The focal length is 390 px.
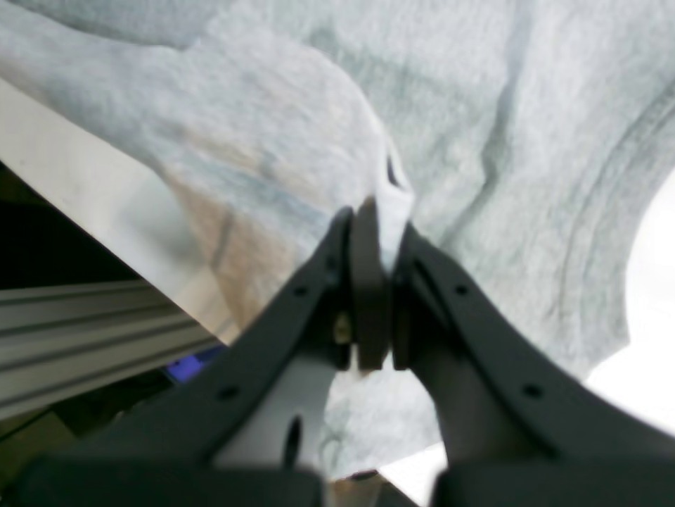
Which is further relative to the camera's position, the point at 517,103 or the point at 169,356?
the point at 169,356

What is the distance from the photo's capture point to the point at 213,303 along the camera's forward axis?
265 mm

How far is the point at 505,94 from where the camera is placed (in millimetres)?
173

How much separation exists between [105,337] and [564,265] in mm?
316

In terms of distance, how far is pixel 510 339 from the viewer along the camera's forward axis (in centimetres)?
6.6

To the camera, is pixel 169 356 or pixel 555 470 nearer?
pixel 555 470

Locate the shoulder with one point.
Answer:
(380,212)

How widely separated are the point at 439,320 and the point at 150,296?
32.9cm

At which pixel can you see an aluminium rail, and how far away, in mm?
[35,331], 271 mm

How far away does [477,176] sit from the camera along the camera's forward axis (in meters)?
0.18

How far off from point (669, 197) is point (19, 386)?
38.5 cm

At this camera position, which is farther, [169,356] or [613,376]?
[169,356]

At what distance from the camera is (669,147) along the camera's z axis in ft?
0.54

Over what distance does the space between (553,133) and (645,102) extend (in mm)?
44

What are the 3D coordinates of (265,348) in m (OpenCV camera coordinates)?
(-0.012, 0.017, 0.070)

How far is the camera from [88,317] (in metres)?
0.30

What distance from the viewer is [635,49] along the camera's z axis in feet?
0.52

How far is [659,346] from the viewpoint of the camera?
0.17 meters

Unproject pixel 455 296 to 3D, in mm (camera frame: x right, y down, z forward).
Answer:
(25, 9, 79)
